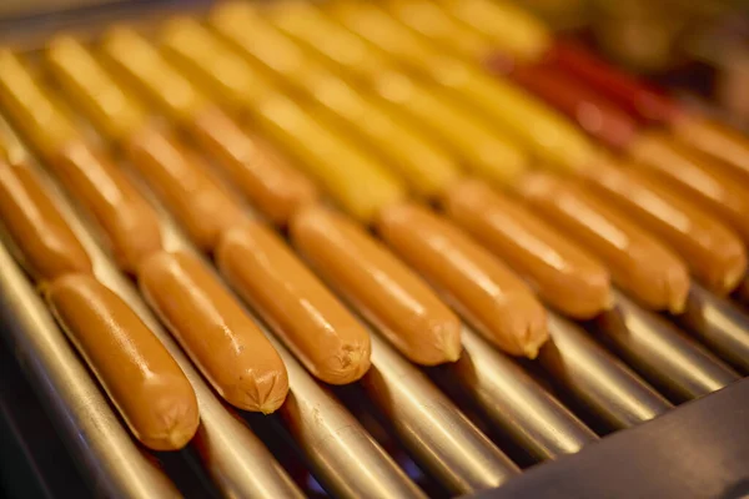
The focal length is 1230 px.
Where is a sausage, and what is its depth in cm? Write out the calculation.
Location: (126, 362)
Endpoints: (63, 277), (187, 442)
Size in pixels = √((187 - 63)² + (442 - 277)²) = 206 px
Actual size ≈ 9.0 cm
Distance from the camera = focal length × actual size / size in pixels = 1230 × 9.0 / 206 = 53.7 cm
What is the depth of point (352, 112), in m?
0.733
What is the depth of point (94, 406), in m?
0.537
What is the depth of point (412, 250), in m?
0.622
